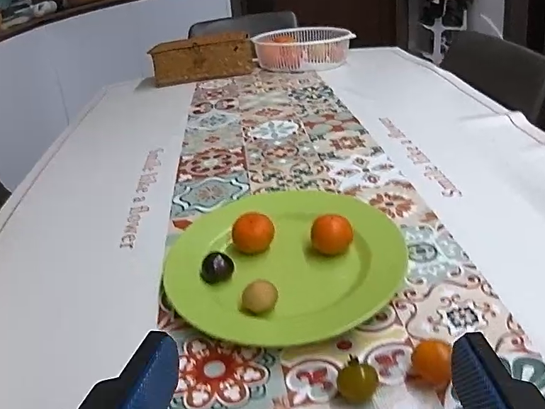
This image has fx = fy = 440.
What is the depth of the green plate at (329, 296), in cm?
38.4
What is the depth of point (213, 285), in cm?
37.7
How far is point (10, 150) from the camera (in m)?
1.270
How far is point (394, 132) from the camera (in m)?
0.662
